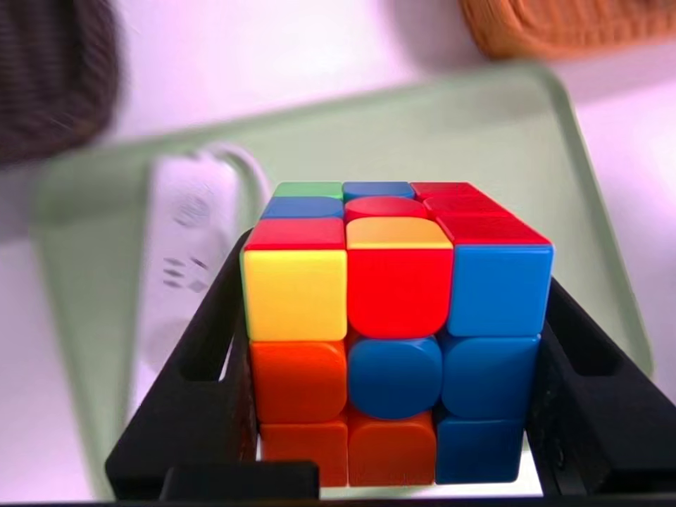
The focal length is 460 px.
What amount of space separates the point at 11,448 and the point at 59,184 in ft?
0.542

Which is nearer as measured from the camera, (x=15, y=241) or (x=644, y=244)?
(x=15, y=241)

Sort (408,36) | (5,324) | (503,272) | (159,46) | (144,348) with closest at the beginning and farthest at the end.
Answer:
1. (503,272)
2. (144,348)
3. (5,324)
4. (159,46)
5. (408,36)

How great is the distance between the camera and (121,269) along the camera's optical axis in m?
0.294

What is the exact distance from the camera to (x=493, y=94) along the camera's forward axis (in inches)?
13.65

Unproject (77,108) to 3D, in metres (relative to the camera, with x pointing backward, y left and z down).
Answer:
(-0.208, 0.119, -0.067)

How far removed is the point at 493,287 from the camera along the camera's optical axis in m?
0.088

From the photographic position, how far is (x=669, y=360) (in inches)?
13.30

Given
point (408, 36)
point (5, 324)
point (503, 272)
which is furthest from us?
point (408, 36)

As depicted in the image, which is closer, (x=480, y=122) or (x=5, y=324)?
(x=5, y=324)

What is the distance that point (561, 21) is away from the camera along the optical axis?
35.2cm

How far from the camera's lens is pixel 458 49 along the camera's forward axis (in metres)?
0.351

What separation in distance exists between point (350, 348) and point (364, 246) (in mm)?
23

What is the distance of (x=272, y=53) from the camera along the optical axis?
1.083ft

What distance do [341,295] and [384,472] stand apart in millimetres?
46

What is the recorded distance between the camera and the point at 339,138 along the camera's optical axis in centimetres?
32.6

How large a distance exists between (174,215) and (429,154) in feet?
0.599

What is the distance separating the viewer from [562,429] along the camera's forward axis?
0.268 feet

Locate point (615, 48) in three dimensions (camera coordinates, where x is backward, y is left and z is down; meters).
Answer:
(-0.269, -0.167, -0.124)

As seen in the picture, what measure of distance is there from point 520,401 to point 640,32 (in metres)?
0.281

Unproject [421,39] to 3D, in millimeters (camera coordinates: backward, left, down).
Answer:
(-348, -64, -164)

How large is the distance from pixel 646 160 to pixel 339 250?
378mm
